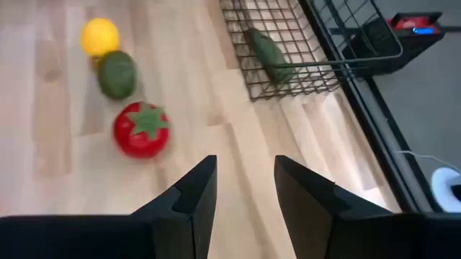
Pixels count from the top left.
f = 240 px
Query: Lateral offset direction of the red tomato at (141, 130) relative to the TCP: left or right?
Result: Left, no doubt.
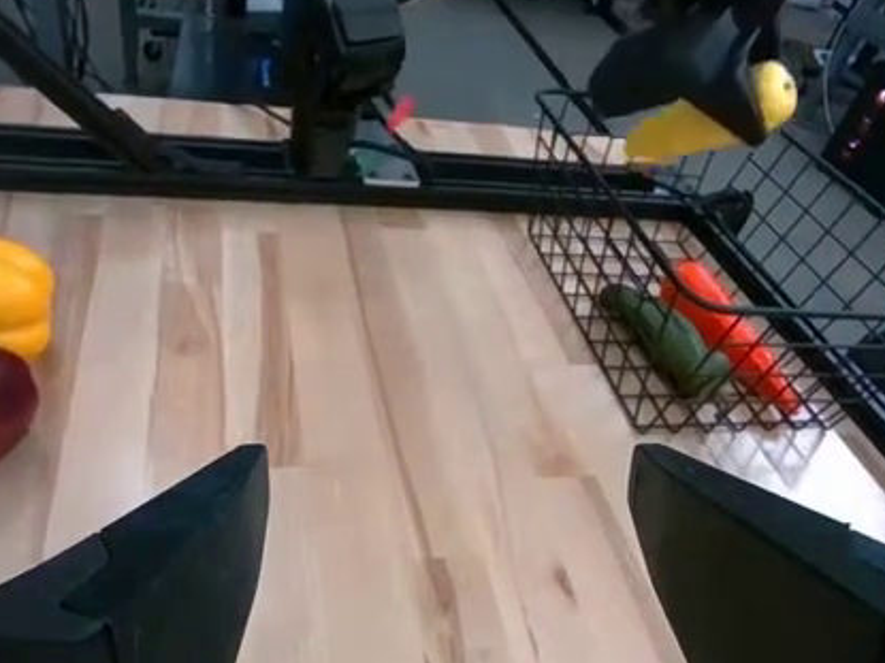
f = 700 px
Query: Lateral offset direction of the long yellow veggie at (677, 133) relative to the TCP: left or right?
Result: Right, no doubt.
